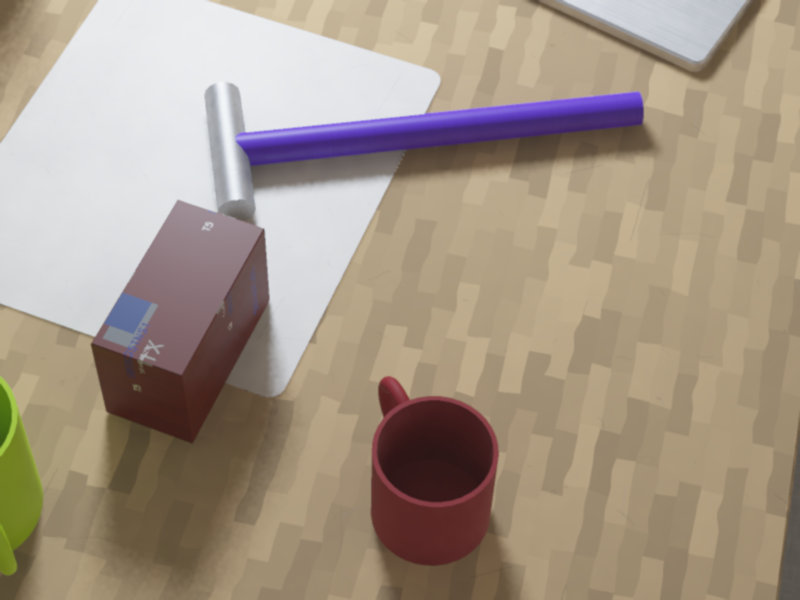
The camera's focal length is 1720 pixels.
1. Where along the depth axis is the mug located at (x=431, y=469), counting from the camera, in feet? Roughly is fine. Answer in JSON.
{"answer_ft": 4}
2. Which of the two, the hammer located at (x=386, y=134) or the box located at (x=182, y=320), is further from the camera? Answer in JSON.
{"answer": "hammer"}
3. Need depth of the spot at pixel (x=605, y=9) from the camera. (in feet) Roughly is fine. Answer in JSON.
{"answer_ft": 4}
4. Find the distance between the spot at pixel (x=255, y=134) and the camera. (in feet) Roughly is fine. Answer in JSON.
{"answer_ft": 4}
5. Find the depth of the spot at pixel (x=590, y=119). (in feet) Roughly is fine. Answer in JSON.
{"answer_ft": 4}
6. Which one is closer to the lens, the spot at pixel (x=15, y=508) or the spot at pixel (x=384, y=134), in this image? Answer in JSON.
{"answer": "spot at pixel (x=15, y=508)"}
